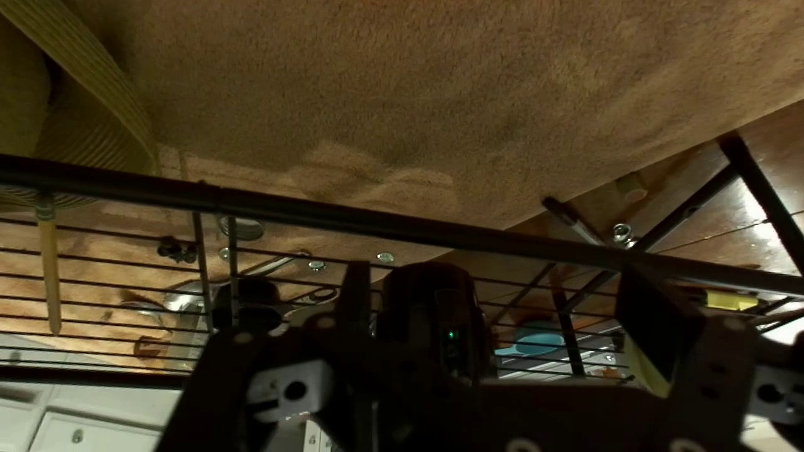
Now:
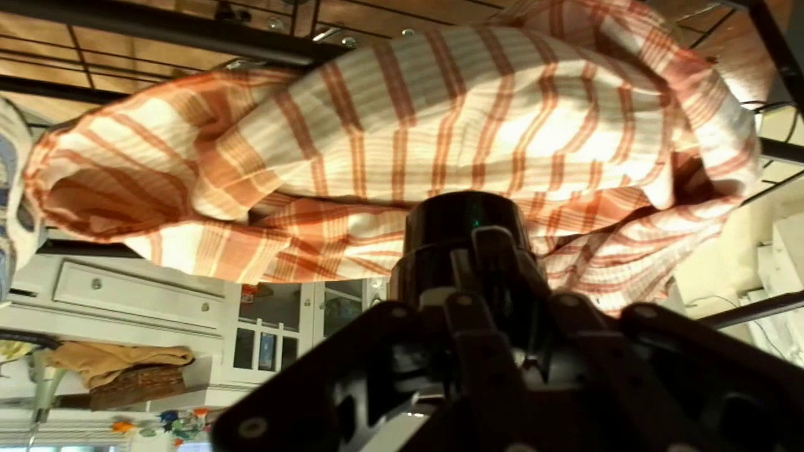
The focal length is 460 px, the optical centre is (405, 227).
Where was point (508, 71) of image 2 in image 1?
out of view
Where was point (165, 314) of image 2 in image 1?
out of view
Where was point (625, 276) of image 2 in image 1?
out of view
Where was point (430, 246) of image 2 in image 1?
moved
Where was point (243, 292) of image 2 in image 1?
hidden
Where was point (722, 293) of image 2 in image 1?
hidden
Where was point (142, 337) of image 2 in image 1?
out of view
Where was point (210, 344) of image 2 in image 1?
out of view
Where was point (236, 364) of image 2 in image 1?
out of view
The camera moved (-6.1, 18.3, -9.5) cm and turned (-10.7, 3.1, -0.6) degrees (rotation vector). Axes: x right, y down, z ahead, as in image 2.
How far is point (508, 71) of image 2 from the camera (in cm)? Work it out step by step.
Match in image 1: out of view, so can't triangulate
Depth ≈ 23.7 cm
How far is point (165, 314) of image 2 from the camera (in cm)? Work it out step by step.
Match in image 1: out of view, so can't triangulate
Depth ≈ 179.4 cm
